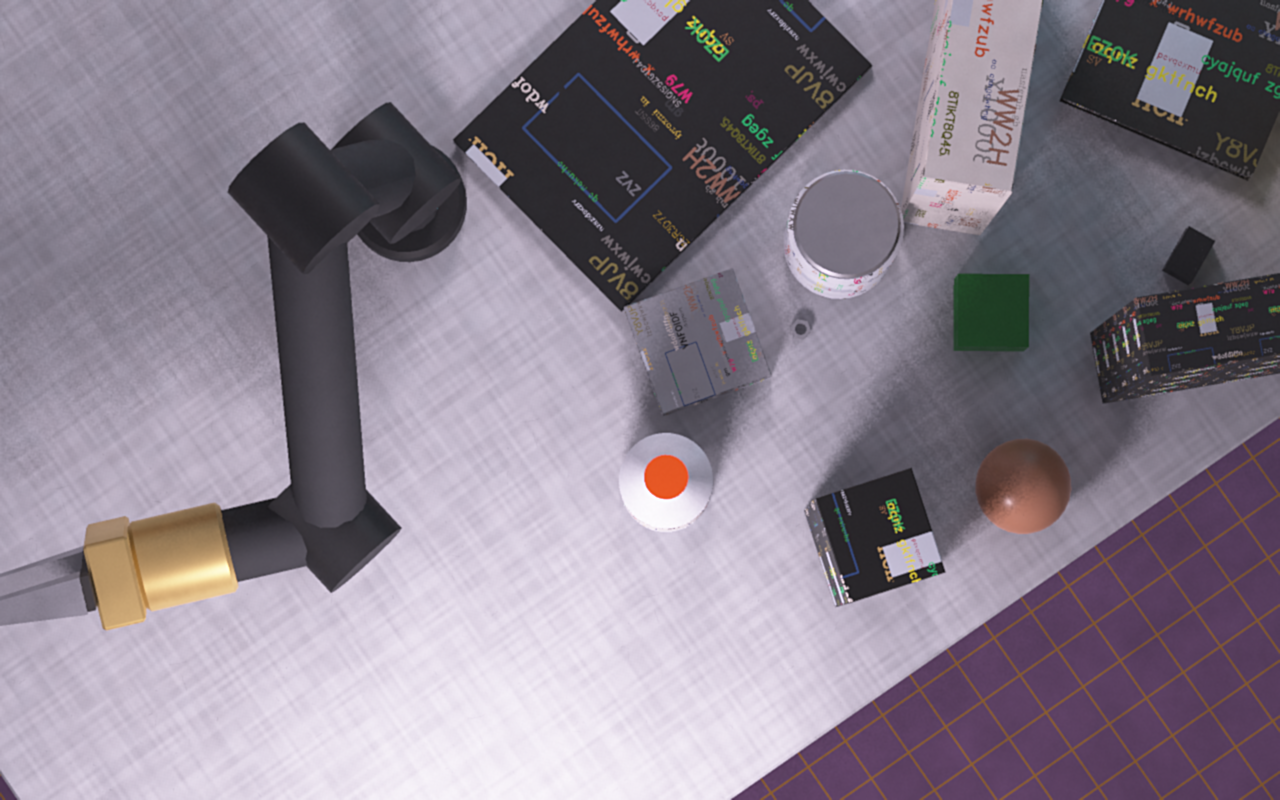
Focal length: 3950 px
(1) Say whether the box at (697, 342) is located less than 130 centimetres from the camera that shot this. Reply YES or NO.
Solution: NO.
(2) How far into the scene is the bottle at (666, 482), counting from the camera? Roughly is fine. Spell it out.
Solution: Two hundred sixty-five centimetres.
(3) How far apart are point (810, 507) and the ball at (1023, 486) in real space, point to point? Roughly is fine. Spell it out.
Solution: Sixteen centimetres.
